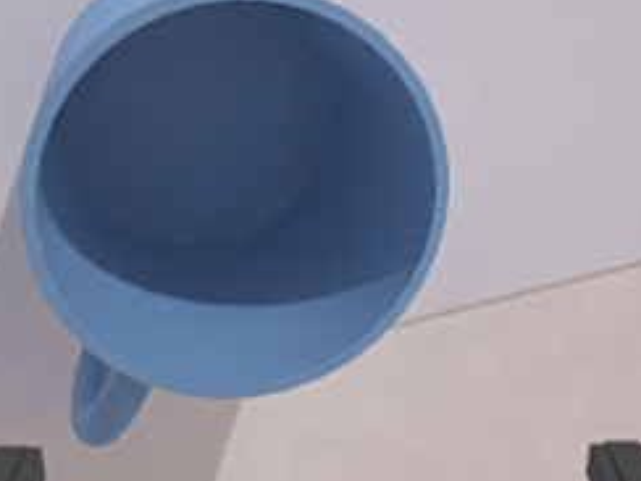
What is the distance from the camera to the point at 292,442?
321 millimetres

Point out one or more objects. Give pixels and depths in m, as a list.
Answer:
- mug (224, 190): 0.279 m

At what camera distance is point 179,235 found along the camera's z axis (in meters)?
0.280

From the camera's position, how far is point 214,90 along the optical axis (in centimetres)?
26.8

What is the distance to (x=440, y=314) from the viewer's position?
318mm

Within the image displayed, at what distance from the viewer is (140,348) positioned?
199 mm

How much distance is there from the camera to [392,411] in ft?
1.071

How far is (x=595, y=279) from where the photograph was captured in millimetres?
328
